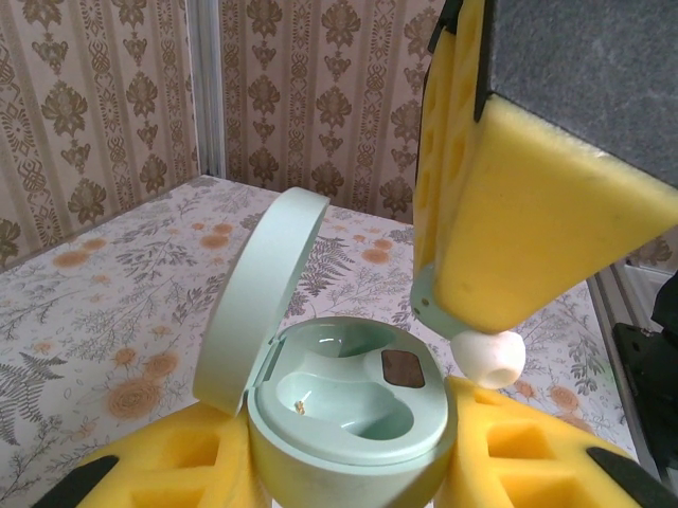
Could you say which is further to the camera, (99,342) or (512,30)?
(99,342)

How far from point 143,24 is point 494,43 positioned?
0.751m

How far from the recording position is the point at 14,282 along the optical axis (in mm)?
482

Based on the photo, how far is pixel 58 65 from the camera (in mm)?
537

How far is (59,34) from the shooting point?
0.529 metres

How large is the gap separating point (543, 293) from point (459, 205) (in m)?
0.021

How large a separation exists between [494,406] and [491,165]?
4.3 cm

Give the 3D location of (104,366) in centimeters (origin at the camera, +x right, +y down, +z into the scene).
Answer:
(-22.7, 10.7, 39.0)

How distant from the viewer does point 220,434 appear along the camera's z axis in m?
0.068

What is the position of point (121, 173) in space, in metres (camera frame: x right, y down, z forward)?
(-0.365, -0.135, 0.676)

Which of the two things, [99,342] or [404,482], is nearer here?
[404,482]

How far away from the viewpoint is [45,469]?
0.996ft

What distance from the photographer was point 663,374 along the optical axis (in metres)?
0.408

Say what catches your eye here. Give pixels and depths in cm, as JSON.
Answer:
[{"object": "mint-green charging case", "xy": [350, 407], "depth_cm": 7.6}]

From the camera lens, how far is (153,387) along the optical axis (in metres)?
0.375

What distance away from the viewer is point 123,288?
19.41 inches

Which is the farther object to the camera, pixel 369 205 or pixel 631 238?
pixel 369 205

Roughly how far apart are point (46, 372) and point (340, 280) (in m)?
0.331
